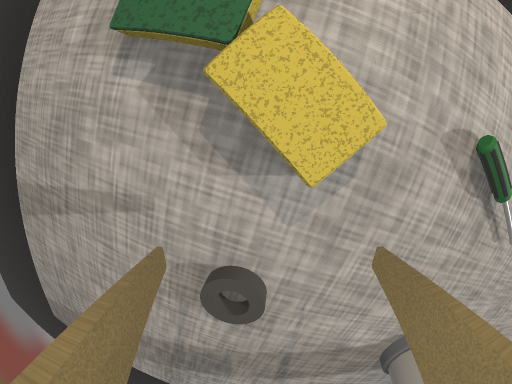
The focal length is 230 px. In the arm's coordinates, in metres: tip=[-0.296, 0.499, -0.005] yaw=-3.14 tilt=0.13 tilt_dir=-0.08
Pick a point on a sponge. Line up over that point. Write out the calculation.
Sponge: pixel (296, 95)
Spot straight below the gripper: (278, 202)
Offset right in the image ≈ 0.007 m
Offset up in the image ≈ 0.075 m
Image right, in the arm's axes = (cos(yaw), sin(yaw)) = (cos(-3.14), sin(-3.14)) = (-1.000, -0.002)
Image up, in the arm's axes = (-sin(yaw), cos(yaw)) = (0.002, -1.000)
Move = offset right · image right + offset up · image up = 0.007 · (-1.000, -0.002) + 0.075 · (0.002, -1.000) = (-0.007, -0.075) m
Goal = tip + move = (-0.296, 0.499) + (-0.007, -0.075) = (-0.303, 0.424) m
Distance to move = √((-0.007)² + (-0.075)²) = 0.075 m
Lined up before the move (within 0.02 m)? 0.075 ≥ 0.02, so no
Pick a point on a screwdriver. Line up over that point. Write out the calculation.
Screwdriver: pixel (496, 174)
Spot straight below the gripper: (278, 202)
Offset right in the image ≈ 0.195 m
Offset up in the image ≈ 0.043 m
Image right, in the arm's axes = (cos(yaw), sin(yaw)) = (cos(-3.14), sin(-3.14)) = (-1.000, -0.002)
Image up, in the arm's axes = (-sin(yaw), cos(yaw)) = (0.002, -1.000)
Move = offset right · image right + offset up · image up = 0.195 · (-1.000, -0.002) + 0.043 · (0.002, -1.000) = (-0.195, -0.043) m
Goal = tip + move = (-0.296, 0.499) + (-0.195, -0.043) = (-0.491, 0.456) m
Distance to move = √((-0.195)² + (-0.043)²) = 0.200 m
Lined up before the move (within 0.02 m)? 0.200 ≥ 0.02, so no
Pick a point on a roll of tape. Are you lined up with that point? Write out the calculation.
Roll of tape: pixel (239, 284)
Spot straight below the gripper: (278, 202)
Offset right in the image ≈ -0.027 m
Offset up in the image ≈ -0.068 m
Image right, in the arm's axes = (cos(yaw), sin(yaw)) = (cos(-3.14), sin(-3.14)) = (-1.000, -0.002)
Image up, in the arm's axes = (-sin(yaw), cos(yaw)) = (0.002, -1.000)
Move = offset right · image right + offset up · image up = -0.027 · (-1.000, -0.002) + (-0.068) · (0.002, -1.000) = (0.027, 0.068) m
Goal = tip + move = (-0.296, 0.499) + (0.027, 0.068) = (-0.269, 0.567) m
Distance to move = √(0.027² + 0.068²) = 0.073 m
Lined up (within 0.02 m)? 0.073 ≥ 0.02, so no
